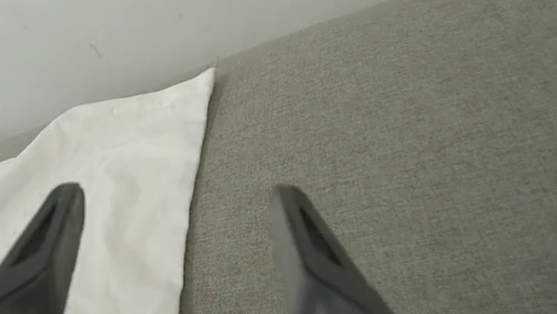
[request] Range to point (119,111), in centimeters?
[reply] Roughly 36.1 cm from the viewpoint.
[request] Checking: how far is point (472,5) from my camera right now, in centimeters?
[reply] Estimated at 32.7 cm.
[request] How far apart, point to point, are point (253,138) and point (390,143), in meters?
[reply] Just about 0.078 m.
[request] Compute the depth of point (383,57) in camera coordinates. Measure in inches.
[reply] About 12.4 in from the camera.
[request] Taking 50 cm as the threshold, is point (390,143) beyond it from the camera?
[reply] No.
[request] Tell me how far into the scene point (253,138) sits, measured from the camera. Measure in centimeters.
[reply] 29.5 cm, roughly.
